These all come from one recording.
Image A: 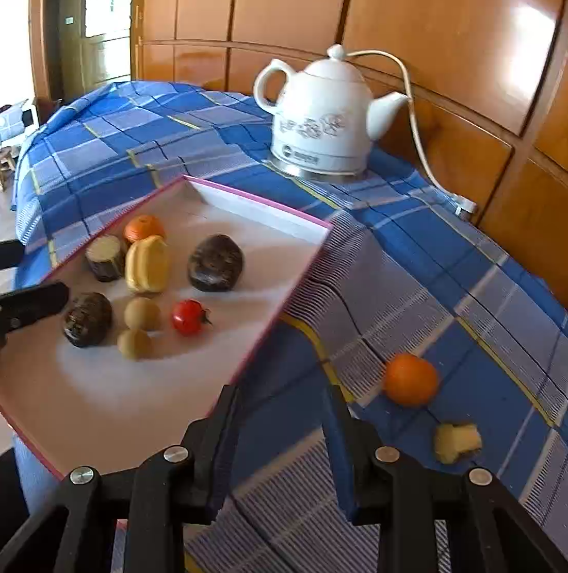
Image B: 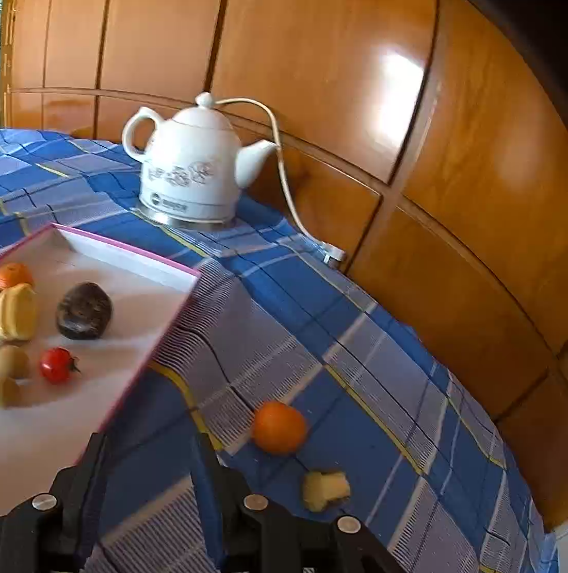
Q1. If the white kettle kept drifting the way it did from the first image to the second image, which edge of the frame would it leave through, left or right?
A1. left

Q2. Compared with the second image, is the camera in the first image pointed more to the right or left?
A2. left

